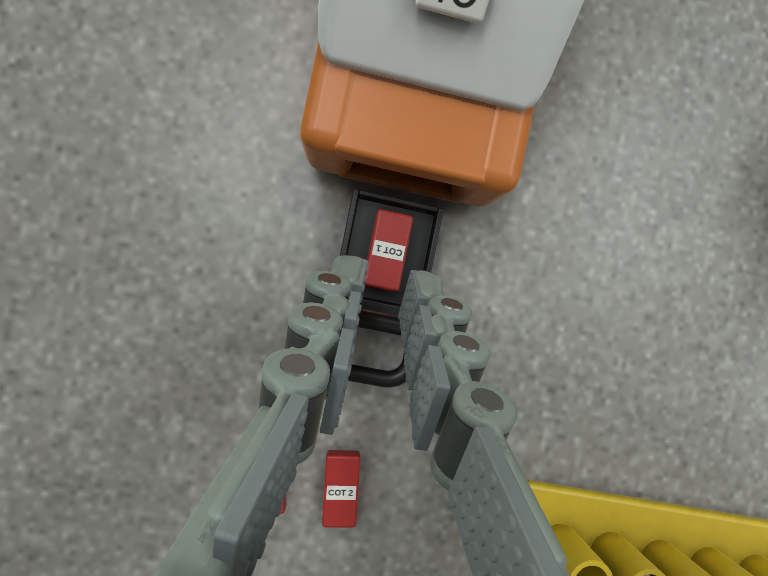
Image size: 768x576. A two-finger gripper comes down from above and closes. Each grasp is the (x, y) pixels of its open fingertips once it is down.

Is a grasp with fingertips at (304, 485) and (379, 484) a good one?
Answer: Yes

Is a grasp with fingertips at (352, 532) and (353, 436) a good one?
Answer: Yes

